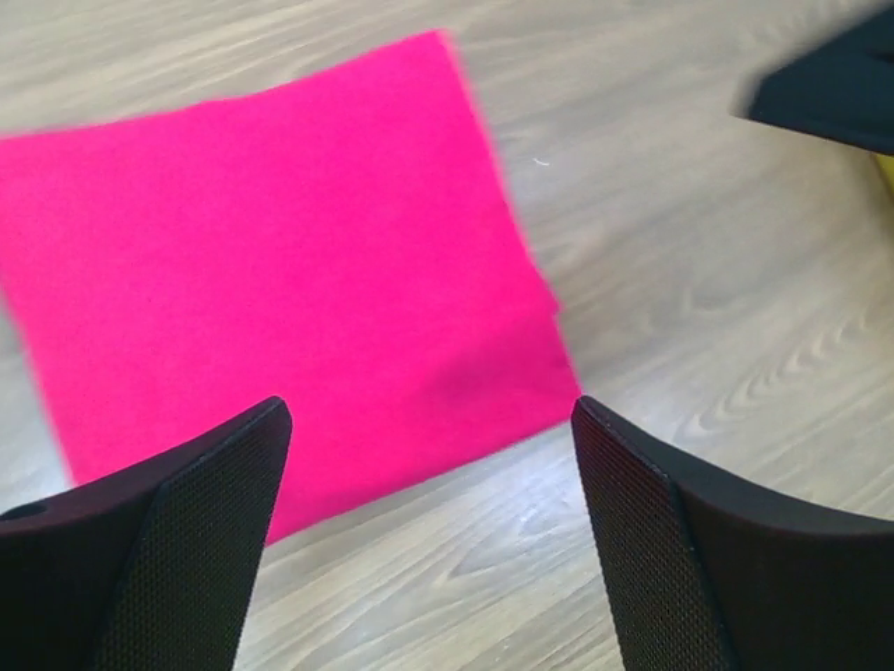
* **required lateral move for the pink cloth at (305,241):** left
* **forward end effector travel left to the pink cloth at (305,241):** 5.7 inches
